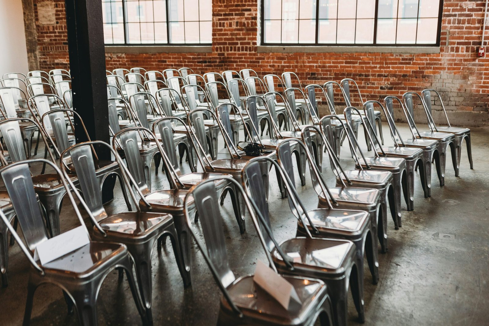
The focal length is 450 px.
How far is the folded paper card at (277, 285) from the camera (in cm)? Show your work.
Edge pixels: (255, 266), (300, 306)
Actual size ~ 22.7 cm
Size in pixels = sqrt((300 - 255)**2 + (306 - 266)**2) = 60 px
Distance from the camera = focal length * actual size / size in pixels = 450 * 22.7 / 60 = 170.2 cm
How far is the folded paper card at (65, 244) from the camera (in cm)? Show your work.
Edge pixels: (37, 255), (88, 232)
Actual size ~ 26.3 cm
Size in pixels = sqrt((88 - 37)**2 + (255 - 232)**2) = 56 px
Distance from the camera = focal length * actual size / size in pixels = 450 * 26.3 / 56 = 211.3 cm
